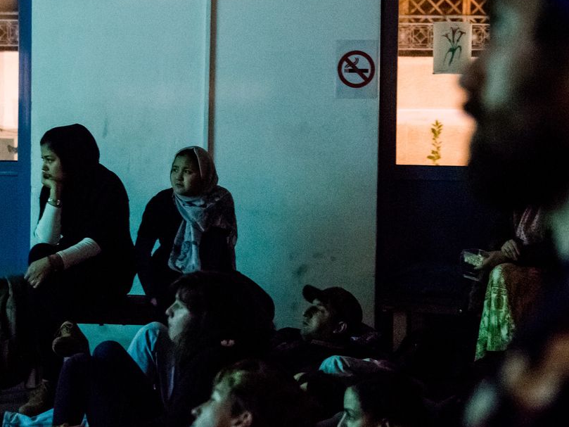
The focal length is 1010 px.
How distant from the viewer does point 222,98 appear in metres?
6.17

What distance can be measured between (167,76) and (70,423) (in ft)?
9.23

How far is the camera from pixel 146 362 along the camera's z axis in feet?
13.7

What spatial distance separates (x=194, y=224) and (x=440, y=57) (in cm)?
195

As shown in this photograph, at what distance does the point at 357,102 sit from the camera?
6.13 metres

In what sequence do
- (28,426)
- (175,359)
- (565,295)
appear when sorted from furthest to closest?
(28,426)
(175,359)
(565,295)

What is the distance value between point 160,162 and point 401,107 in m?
1.54

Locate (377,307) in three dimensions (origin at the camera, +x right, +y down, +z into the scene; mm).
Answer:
(578, 582, 6289)

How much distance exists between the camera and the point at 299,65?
6.14 m

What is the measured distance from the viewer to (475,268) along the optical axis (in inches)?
208

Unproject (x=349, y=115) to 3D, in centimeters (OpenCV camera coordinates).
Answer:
(40, -60, 614)

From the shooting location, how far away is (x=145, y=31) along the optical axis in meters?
6.16

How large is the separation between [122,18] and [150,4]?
198 millimetres

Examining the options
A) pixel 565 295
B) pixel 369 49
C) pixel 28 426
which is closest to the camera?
pixel 565 295

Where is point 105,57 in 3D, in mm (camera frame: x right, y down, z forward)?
(-1097, -959, 6164)

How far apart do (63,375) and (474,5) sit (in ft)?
11.8

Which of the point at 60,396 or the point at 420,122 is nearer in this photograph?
the point at 60,396

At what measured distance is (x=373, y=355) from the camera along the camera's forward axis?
14.2 feet

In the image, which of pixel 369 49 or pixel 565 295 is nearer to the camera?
pixel 565 295

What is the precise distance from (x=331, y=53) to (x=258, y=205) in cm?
103

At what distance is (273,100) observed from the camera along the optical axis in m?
6.17

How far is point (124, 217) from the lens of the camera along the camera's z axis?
17.6 ft

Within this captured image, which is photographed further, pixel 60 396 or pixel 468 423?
pixel 60 396
